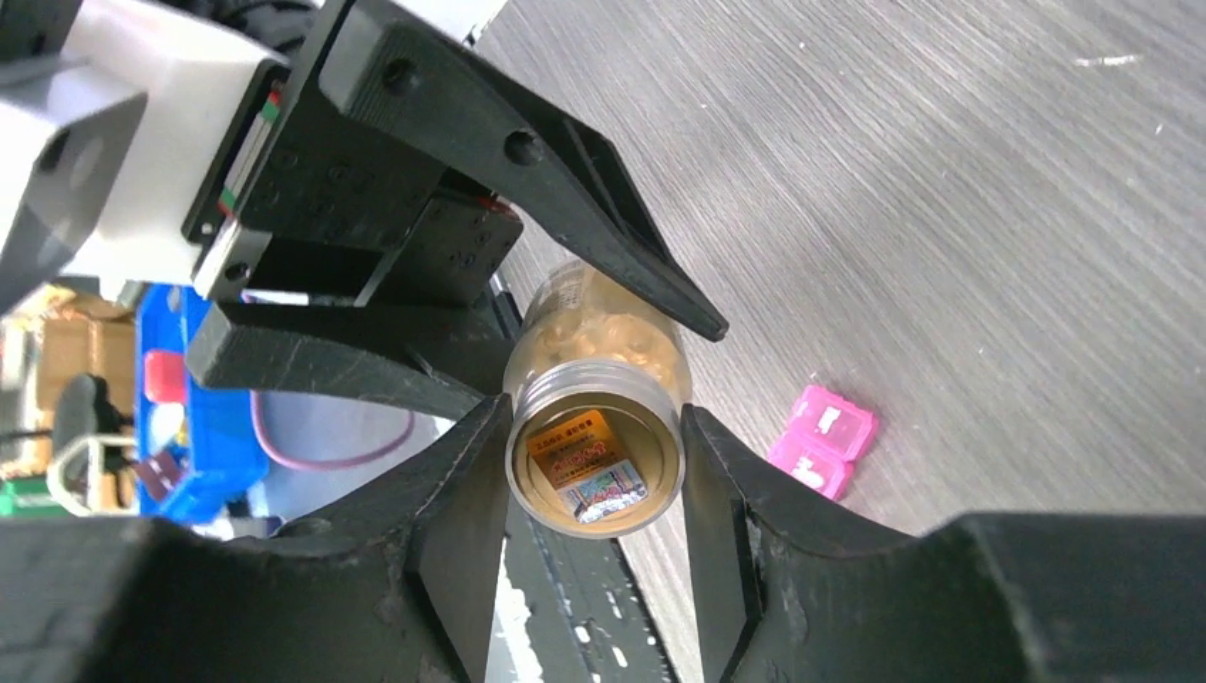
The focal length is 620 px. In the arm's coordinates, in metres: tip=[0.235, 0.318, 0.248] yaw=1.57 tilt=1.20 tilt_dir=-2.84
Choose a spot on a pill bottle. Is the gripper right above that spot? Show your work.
Pill bottle: pixel (596, 380)
Spot straight below the gripper: (594, 412)
Error right in the image ~ 0.011 m
Error up in the image ~ 0.005 m
Image right, in the arm's axes = (cos(yaw), sin(yaw)) = (cos(1.57), sin(1.57)) = (0.001, 1.000)
Image up, in the arm's axes = (-sin(yaw), cos(yaw)) = (-1.000, 0.001)
Move = error right * image right + error up * image up = 0.011 * (0.001, 1.000) + 0.005 * (-1.000, 0.001) = (-0.005, 0.011) m
New position = tip + move = (0.235, 0.318) + (-0.005, 0.011) = (0.230, 0.329) m
Distance to move = sqrt((-0.005)**2 + 0.011**2) = 0.012 m
Lined up (within 0.02 m)? 0.012 < 0.02, so yes
